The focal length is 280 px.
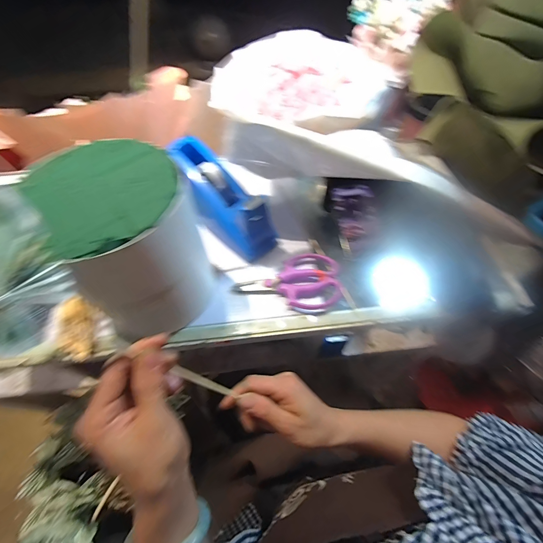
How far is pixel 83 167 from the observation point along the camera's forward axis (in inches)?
11.38

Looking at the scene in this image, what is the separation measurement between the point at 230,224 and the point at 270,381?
246 mm

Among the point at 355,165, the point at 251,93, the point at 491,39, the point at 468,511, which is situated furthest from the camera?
the point at 251,93

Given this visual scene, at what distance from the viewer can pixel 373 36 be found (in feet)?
3.681

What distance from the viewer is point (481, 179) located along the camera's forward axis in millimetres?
657

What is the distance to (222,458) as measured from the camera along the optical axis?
1.799 feet

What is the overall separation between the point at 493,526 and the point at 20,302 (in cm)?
33.5

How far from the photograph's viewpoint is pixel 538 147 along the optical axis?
0.439 m

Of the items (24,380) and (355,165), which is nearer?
(355,165)

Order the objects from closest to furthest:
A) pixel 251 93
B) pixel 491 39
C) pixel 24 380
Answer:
pixel 491 39
pixel 24 380
pixel 251 93

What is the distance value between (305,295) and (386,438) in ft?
0.652

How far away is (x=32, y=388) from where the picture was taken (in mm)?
521

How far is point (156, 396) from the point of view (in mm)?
211

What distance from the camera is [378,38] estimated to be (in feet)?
3.591

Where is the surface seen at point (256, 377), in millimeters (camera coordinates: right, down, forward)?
(-16, 111, 296)

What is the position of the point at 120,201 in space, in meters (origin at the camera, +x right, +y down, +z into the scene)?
(-0.142, -0.066, 0.266)

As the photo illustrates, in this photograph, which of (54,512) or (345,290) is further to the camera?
(54,512)

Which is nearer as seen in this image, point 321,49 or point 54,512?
point 54,512

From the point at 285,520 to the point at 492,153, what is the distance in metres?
0.749

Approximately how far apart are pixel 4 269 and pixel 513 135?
2.113 feet

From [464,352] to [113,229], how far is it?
0.670 meters

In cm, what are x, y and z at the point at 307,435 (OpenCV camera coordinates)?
(3.7, 16.4, 28.4)

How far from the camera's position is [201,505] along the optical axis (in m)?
0.256
